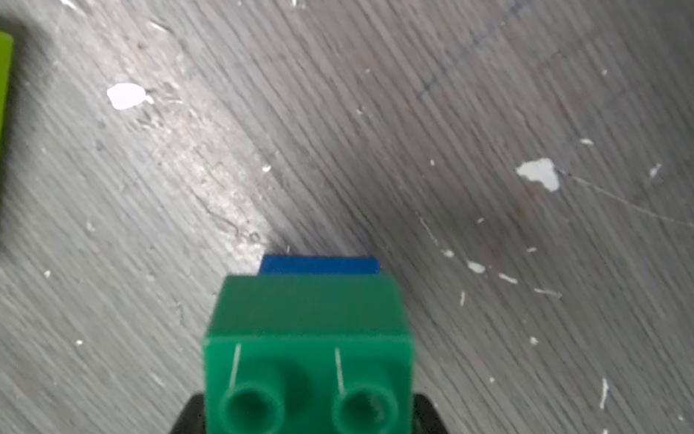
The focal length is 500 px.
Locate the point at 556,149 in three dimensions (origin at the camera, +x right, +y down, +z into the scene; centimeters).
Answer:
(5.1, -1.6, 12.4)

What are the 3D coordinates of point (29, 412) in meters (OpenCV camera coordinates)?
(-0.099, 0.055, 0.159)

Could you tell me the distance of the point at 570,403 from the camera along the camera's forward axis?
15.3 centimetres

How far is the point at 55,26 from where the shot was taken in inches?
4.48

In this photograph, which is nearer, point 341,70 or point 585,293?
point 341,70

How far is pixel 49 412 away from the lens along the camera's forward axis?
159 millimetres

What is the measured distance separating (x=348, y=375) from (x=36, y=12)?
108 mm

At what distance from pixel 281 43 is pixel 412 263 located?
6.4 centimetres

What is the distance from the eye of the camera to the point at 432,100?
0.393ft

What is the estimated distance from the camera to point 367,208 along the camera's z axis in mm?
131

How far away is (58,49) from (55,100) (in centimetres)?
1.2

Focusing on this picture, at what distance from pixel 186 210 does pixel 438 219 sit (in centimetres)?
6.7

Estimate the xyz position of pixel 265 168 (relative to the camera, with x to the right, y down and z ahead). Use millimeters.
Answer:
(-21, -12, 127)

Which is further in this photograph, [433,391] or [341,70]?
[433,391]

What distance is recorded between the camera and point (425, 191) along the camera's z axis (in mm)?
129

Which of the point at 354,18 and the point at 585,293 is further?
the point at 585,293

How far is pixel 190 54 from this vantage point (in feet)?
0.380

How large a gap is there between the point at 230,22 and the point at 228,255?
0.190 feet

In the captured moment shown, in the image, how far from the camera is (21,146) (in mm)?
126

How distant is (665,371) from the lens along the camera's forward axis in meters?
0.148
